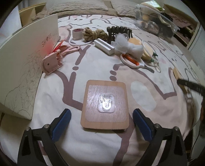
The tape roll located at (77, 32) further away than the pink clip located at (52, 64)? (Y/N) Y
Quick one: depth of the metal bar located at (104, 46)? Around 18.1 cm.
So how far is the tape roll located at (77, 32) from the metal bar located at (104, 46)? It comes to 12.1 cm.
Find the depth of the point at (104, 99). It's roughly 10.1 cm from the lens.
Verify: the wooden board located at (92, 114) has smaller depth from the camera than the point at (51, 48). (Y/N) Y
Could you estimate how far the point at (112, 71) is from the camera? Close to 15.8 cm.
